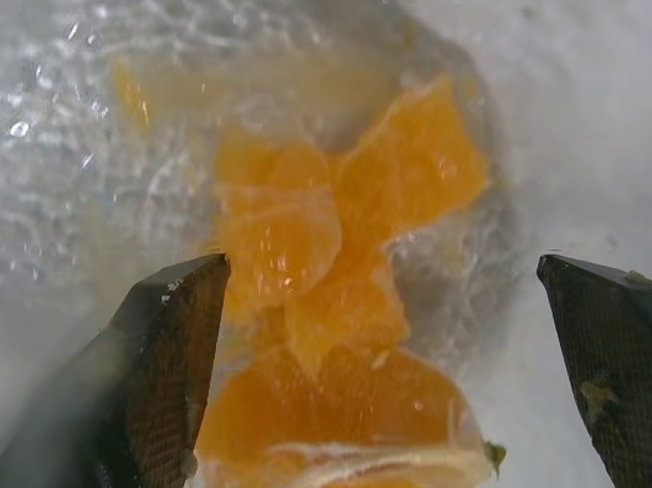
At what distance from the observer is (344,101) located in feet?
0.357

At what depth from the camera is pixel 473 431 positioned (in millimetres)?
107

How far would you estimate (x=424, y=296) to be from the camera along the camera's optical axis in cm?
12.1

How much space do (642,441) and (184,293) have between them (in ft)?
0.234

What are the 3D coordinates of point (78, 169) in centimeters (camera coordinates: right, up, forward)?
(-6.0, 1.8, 11.8)

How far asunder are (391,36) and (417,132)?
25 mm

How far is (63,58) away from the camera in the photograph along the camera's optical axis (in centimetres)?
11.0

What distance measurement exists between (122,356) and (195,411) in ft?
0.086

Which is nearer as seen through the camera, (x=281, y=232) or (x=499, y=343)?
(x=281, y=232)

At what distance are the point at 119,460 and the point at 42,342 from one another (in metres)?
0.087

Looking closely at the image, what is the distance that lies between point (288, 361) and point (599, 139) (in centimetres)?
8.8

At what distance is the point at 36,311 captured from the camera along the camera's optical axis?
128 mm

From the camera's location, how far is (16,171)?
119 millimetres

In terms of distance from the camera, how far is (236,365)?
4.47 inches

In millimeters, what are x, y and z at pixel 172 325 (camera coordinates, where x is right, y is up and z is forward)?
(-22, -12, 72)

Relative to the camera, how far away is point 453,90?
4.33 inches

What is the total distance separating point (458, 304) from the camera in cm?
12.2

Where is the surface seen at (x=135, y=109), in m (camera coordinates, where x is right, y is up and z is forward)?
(-0.044, 0.031, 0.113)

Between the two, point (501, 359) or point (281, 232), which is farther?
point (501, 359)

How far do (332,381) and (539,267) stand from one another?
51 millimetres
